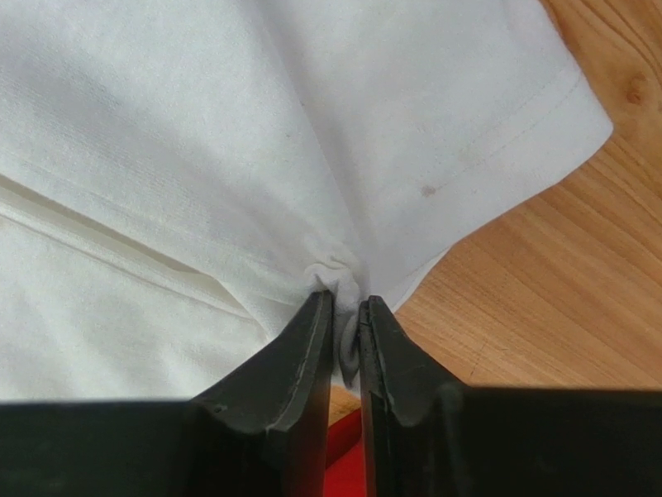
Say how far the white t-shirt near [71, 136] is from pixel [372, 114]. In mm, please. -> Estimated: 76 mm.
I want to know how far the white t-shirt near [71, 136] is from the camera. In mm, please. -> Close to 130 mm.
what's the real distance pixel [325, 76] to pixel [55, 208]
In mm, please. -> Around 77 mm.
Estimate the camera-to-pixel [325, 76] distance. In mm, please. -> Close to 137 mm.
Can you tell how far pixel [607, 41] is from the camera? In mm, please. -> Roughly 146 mm from the viewpoint.
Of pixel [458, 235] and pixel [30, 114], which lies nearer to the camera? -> Pixel [30, 114] is closest.
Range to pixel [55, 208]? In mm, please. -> Around 138 mm.
